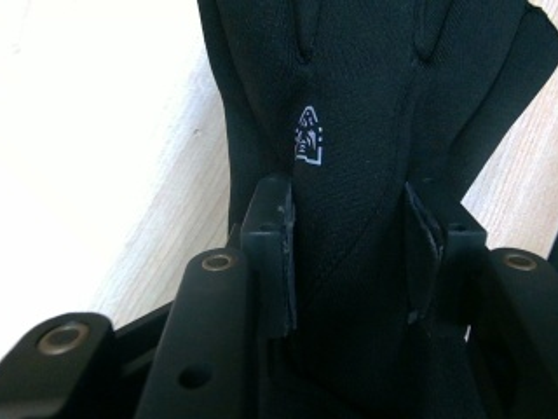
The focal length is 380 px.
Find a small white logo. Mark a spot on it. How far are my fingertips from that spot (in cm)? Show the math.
Where the fingertips would meet: at (337, 193), depth: about 10.8 cm
Small white logo: at (309, 131), depth: about 9.3 cm
Forward = object depth - fingertip depth = 9.3 - 10.8 = -1.5 cm
Right of the fingertips: about -0.8 cm
Down from the fingertips: about -1.4 cm
Total distance = sqrt(forward^2 + right^2 + down^2) = sqrt((-1.5)^2 + (-0.8)^2 + (-1.4)^2) = 2.2 cm
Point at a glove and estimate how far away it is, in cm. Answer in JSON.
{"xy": [363, 82], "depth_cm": 9.0}
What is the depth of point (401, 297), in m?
0.102
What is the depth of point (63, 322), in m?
0.061
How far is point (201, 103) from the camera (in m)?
0.152
